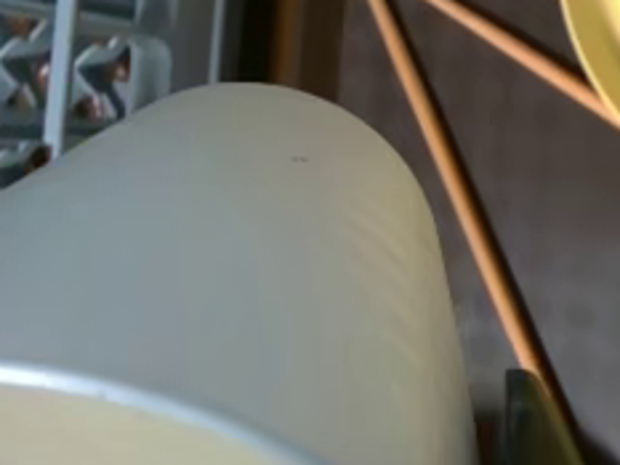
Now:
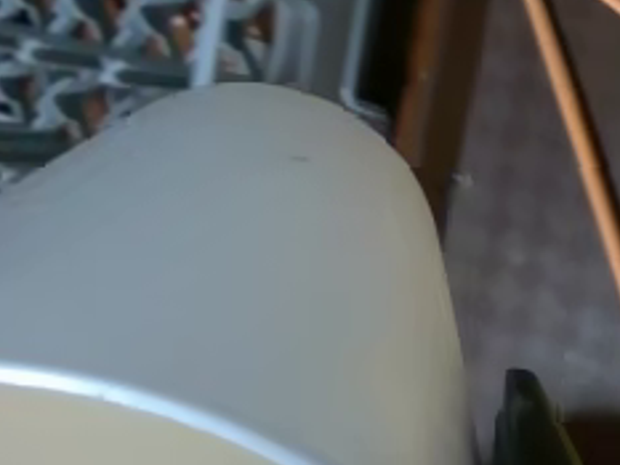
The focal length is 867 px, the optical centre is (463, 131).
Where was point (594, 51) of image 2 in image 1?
[444, 62]
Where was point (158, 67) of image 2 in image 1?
[25, 119]
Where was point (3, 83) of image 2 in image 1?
out of view
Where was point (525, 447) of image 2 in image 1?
on the gripper
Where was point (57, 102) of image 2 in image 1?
out of view
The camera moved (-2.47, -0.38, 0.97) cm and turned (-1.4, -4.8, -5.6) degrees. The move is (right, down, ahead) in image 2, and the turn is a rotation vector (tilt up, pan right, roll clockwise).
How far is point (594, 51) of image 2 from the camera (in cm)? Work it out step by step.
Same point in image 1: (444, 62)
Lens distortion: small
Corrected for the turn = (444, 62) rotated by (1.4, 4.8, 5.6) degrees = (525, 43)
Shift in x = 525 - 594 = -69 px
Pixels from centre = 525 - 463 = 62 px
Depth = (focal length · move right - pixels from centre · move ahead) / shift = (867 · (-2.47) - 62 · 0.97) / (-69) = (-2141.49 - 60.14) / (-69) = -2201.63 / (-69) = 31.9 cm
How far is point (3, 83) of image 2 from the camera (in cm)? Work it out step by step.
Same point in image 1: out of view, so can't triangulate
Depth ≈ 47.0 cm
